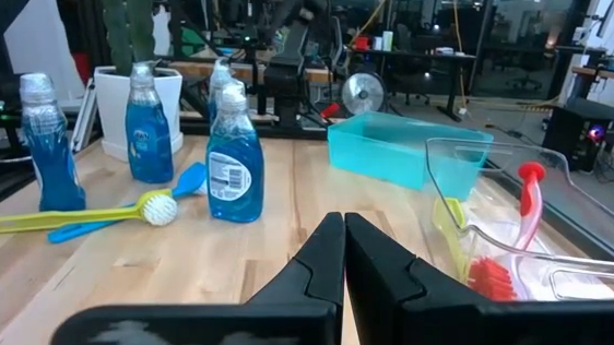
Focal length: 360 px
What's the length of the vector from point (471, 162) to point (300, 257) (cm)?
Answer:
Around 49.1 cm, point to point.
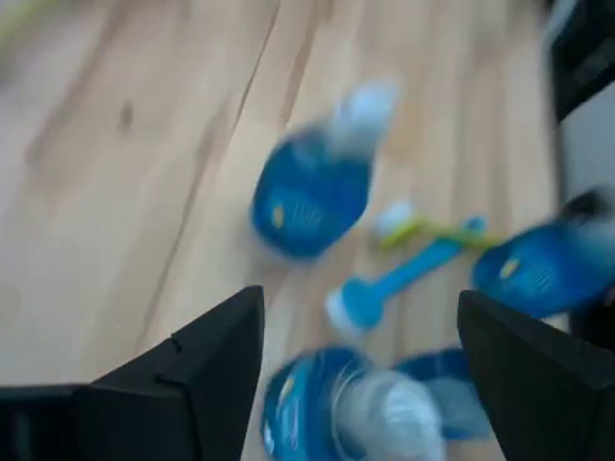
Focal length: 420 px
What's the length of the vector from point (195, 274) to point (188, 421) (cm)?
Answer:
Around 27.0 cm, point to point.
